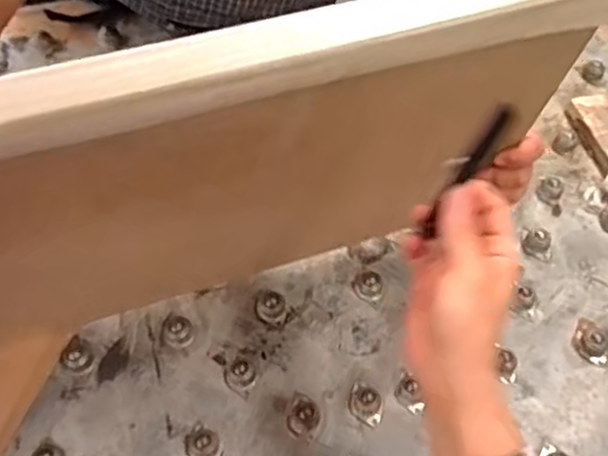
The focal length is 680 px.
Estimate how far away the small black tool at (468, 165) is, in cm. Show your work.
Opposite edges: (512, 108), (424, 239)
Real span parallel to the image plane ≈ 9.3 cm
Span in the image = √((512 - 424)² + (239 - 108)²) = 158 px
Distance = focal length · real span / span in the image = 680 · 9.3 / 158 = 40.0 cm
